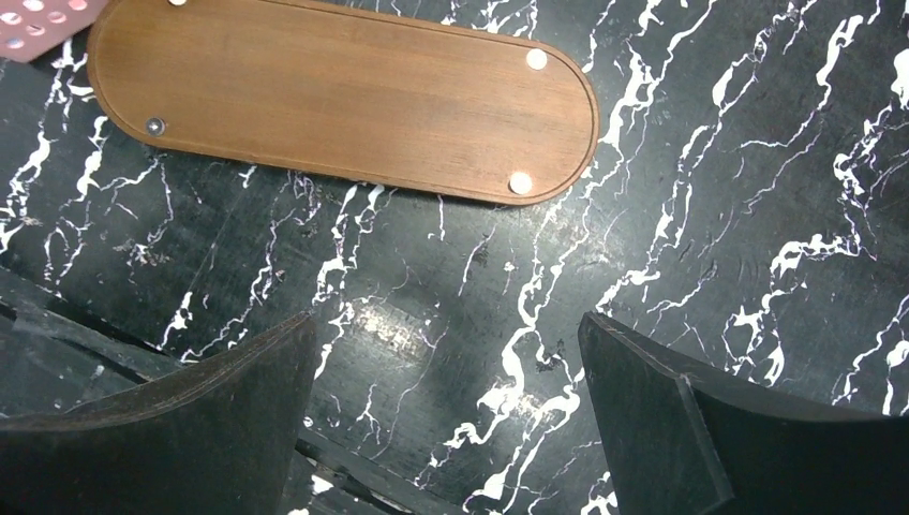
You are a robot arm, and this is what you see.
With respect to the gripper, is the perforated plastic basket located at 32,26 located on the left or on the right?
A. left B. right
A.
Could you estimate how far the oval wooden tray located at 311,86 is from the fingertips of the gripper?
A. 19.5cm B. 36.5cm
A.
left or right to line up w/ the small screw located at 155,123?
A. left B. right
A.
Along the approach direction, how far must the gripper still advance to reach the perforated plastic basket?
A. 20.4cm B. 12.1cm
A.
